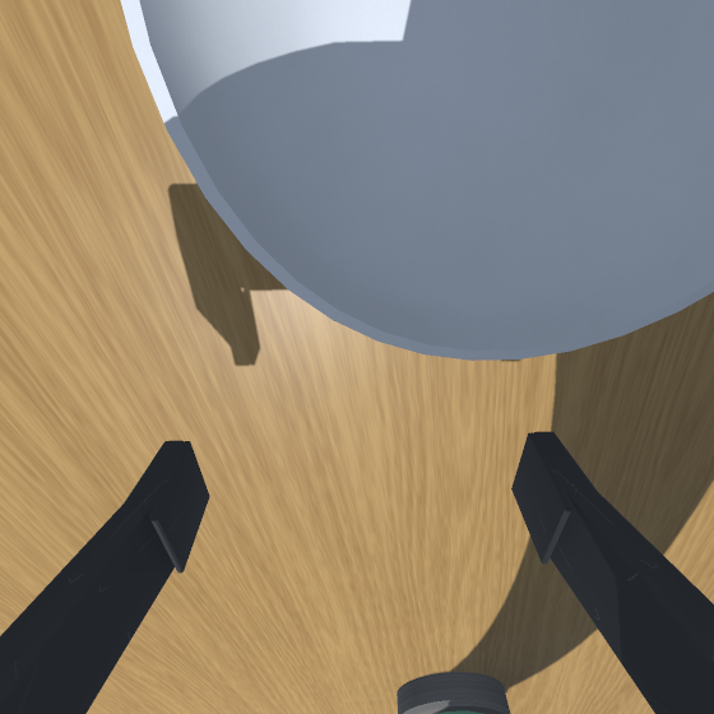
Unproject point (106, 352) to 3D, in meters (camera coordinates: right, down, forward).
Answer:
(-0.091, -0.002, 0.144)

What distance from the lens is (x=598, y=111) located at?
10.0 centimetres

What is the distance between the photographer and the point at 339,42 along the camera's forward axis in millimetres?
92

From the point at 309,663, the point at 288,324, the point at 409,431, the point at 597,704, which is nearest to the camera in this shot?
the point at 288,324

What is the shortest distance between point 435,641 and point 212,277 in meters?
0.292

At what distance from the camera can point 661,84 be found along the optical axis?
0.095 meters

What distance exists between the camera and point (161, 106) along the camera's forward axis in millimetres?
70

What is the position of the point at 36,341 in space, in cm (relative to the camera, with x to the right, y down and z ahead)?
(-11.4, -0.6, 14.1)

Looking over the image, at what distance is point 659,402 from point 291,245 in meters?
0.157

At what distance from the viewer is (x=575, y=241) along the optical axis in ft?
0.353

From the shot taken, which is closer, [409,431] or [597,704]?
[409,431]

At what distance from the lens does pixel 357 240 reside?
10.4cm

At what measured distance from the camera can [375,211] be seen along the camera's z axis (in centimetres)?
10.7

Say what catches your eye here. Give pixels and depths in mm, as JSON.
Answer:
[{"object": "bowl", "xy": [453, 158], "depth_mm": 106}]

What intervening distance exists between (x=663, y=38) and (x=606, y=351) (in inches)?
3.59

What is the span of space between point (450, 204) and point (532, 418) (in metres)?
0.097

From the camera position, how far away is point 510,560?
0.728 feet

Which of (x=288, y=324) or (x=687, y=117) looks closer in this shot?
(x=687, y=117)
